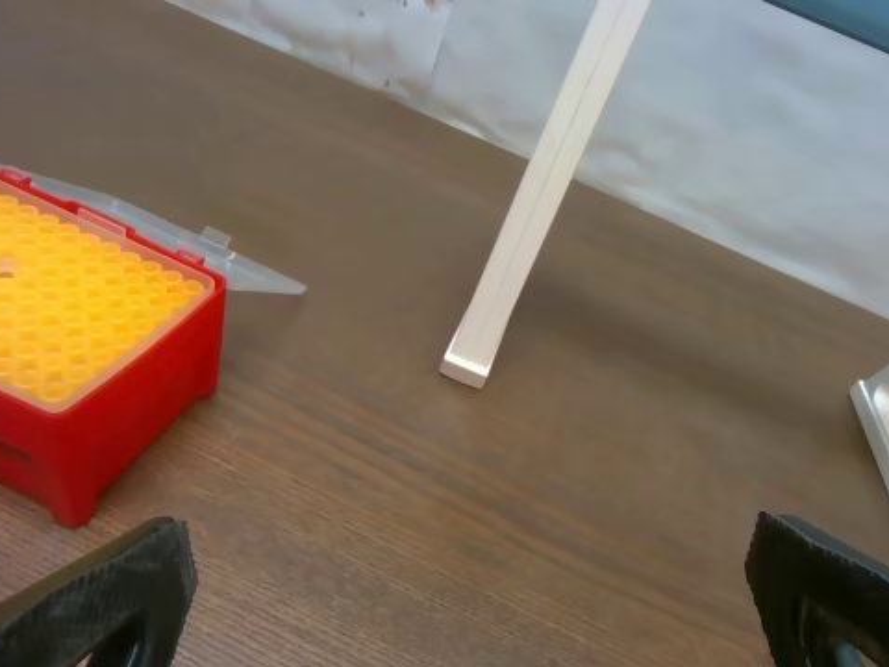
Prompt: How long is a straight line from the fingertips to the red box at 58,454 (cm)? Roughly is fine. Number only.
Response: 15

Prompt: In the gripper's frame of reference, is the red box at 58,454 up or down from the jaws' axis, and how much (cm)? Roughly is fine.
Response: down 5

